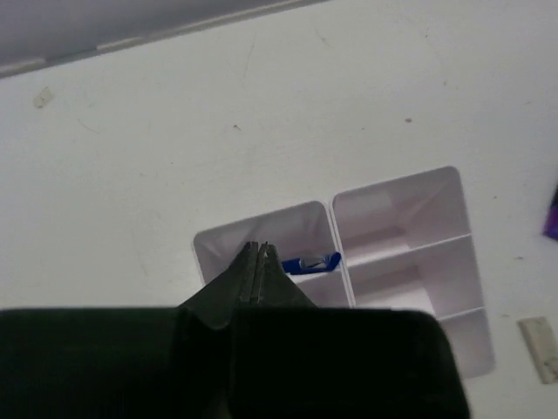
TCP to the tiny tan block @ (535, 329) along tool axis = 0.03m
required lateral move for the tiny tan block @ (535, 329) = Right
